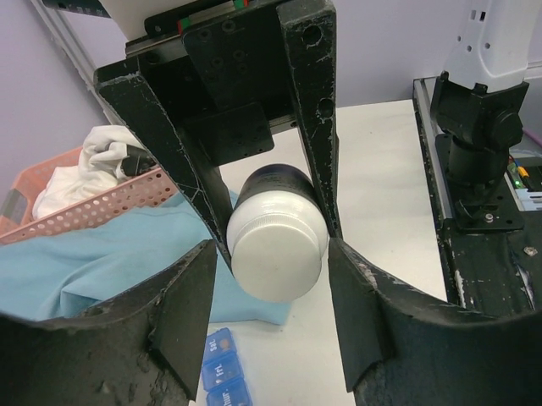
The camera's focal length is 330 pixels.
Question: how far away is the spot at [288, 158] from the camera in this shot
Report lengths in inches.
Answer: The spot at [288, 158] sits about 23.2 inches away.

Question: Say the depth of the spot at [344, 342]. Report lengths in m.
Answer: That's 0.113 metres.

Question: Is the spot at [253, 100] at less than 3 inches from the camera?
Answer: No

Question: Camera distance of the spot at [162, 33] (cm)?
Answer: 13.8 centimetres.

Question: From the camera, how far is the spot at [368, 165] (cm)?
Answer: About 52.6 centimetres from the camera.

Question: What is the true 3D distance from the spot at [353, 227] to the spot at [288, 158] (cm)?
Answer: It's about 20.2 centimetres.

